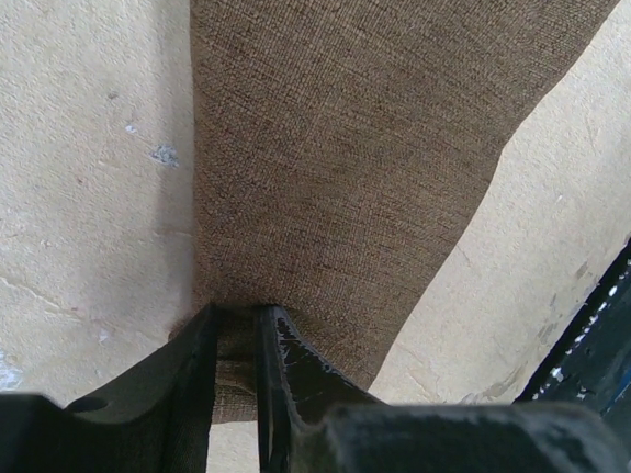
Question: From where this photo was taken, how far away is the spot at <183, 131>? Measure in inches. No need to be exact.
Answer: About 5 inches.

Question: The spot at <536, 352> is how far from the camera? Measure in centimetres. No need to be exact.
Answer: About 26 centimetres.

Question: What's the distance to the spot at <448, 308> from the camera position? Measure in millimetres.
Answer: About 215 millimetres.

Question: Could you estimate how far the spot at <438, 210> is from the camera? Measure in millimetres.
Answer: About 150 millimetres.

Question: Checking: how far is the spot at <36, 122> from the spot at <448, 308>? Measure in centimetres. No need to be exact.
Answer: About 18 centimetres.

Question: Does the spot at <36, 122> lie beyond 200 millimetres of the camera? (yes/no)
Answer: No.

